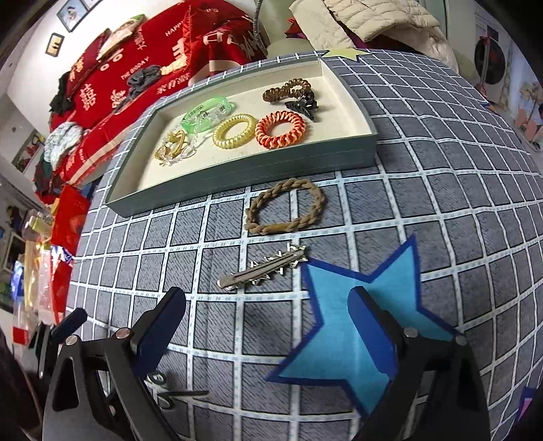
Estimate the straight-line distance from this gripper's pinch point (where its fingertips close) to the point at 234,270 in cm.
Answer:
3.4

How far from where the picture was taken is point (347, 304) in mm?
119

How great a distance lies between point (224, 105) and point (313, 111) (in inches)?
4.79

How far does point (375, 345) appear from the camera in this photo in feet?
0.24

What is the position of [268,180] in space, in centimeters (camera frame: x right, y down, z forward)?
(0.2, -4.4, 17.5)

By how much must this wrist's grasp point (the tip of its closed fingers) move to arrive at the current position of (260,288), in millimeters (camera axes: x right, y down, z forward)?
(-5, 3, 12)

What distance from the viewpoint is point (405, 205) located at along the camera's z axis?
13.4 cm

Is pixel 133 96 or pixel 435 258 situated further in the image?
pixel 133 96

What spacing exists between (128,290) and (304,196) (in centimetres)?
19.3

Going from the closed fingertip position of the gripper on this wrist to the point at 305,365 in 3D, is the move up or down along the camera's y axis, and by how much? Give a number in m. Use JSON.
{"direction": "down", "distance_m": 0.047}

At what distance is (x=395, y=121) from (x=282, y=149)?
0.14 meters

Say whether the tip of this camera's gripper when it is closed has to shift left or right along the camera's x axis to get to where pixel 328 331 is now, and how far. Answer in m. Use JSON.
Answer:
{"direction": "right", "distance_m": 0.038}

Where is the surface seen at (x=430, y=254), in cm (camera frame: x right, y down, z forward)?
(11.6, 1.6, 11.3)

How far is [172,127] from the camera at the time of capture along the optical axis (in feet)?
0.95

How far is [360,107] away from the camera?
5.85 inches

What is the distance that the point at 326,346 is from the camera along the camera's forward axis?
11.1 centimetres

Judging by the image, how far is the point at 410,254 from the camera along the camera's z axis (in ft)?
0.39

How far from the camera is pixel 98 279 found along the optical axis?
19.7 centimetres

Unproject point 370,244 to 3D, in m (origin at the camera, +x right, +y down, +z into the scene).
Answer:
(0.072, 0.009, 0.131)

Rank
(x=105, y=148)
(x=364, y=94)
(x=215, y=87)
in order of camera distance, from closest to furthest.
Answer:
(x=364, y=94)
(x=215, y=87)
(x=105, y=148)

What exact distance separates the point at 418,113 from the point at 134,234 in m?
0.36

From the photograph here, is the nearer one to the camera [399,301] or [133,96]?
[399,301]

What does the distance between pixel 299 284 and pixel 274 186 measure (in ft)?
0.28

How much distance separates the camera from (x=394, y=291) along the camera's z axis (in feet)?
0.37

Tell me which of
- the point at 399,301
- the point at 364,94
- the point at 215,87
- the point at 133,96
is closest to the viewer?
the point at 399,301

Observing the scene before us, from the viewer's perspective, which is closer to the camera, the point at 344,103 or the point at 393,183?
the point at 393,183

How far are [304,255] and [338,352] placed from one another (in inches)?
2.73
